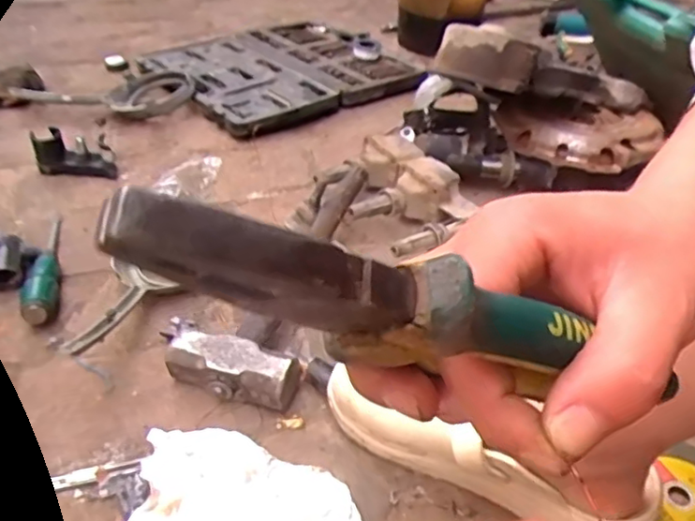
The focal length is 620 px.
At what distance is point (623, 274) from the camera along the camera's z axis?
0.18 metres

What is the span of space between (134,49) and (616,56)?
817mm

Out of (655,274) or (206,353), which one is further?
(206,353)

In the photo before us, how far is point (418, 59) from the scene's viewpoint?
1.10 m

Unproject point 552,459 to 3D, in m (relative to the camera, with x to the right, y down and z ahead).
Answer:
(0.053, 0.052, 0.161)

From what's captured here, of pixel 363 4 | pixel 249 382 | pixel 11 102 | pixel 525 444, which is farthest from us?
pixel 363 4

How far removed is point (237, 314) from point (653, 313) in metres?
0.46

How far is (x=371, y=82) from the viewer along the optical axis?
0.99 m

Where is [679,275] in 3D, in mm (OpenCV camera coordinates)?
(98, 4, 183)

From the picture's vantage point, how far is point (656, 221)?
195 mm

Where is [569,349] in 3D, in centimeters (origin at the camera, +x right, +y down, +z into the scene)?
(6.1, 2.4, 17.1)

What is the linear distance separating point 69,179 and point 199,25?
0.53 meters

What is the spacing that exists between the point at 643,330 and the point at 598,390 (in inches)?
0.85

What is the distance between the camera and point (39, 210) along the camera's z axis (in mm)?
704

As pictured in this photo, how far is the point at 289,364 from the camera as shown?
19.90 inches

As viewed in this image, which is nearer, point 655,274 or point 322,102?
point 655,274

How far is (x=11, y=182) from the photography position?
2.416 feet

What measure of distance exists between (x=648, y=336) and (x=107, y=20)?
1.24m

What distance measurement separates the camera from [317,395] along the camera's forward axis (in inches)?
20.79

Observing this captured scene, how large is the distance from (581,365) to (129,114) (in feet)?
2.70

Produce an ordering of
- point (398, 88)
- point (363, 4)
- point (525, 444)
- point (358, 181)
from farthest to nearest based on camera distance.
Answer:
point (363, 4)
point (398, 88)
point (358, 181)
point (525, 444)

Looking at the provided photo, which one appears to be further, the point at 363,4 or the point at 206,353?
the point at 363,4

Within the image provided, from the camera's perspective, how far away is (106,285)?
24.06 inches
